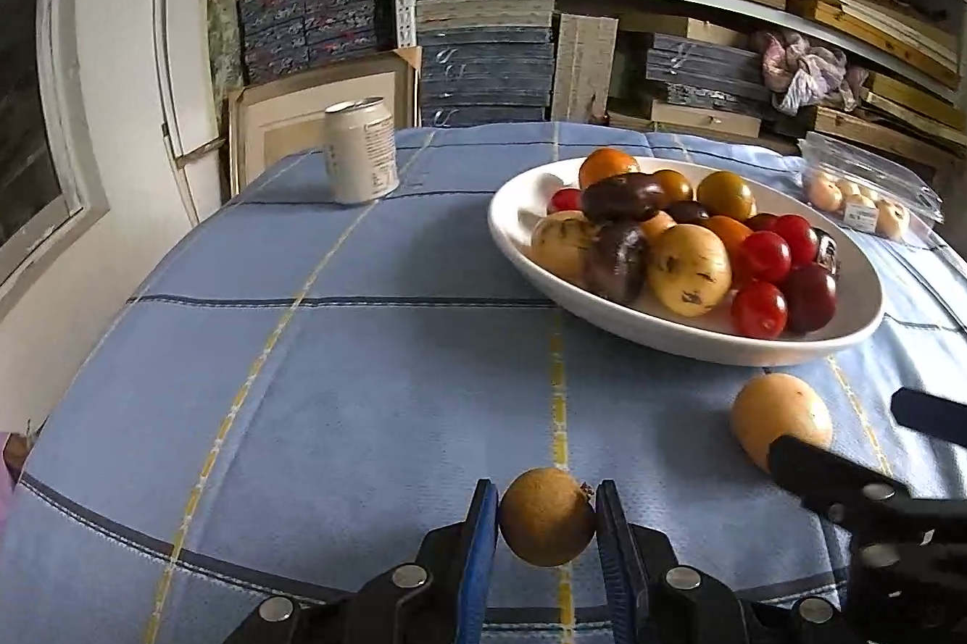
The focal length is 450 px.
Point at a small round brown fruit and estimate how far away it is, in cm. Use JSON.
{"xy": [546, 516], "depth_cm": 11.5}
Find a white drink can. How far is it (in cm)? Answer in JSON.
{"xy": [360, 152], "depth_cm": 31.0}
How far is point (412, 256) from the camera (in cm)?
27.7
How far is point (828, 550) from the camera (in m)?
0.141
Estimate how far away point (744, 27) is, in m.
0.982
